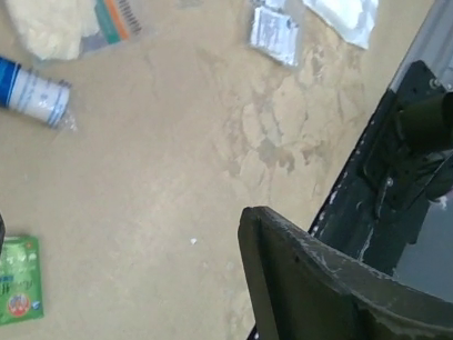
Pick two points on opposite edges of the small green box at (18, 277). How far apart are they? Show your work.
Actual size ≈ 5.6 cm
Edge pixels: (18, 237), (18, 321)
Size in the image = 321 − 237 = 84 px
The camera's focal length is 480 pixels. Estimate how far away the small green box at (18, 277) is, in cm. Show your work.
Distance from the camera = focal length × actual size ÷ size in the image = 480 × 5.6 ÷ 84 = 32.0 cm
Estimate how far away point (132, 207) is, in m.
0.395
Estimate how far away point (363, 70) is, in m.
0.564
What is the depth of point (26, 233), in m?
0.351
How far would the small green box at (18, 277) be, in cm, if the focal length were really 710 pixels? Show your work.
Distance from the camera = focal length × actual size ÷ size in the image = 710 × 5.6 ÷ 84 = 47.3 cm
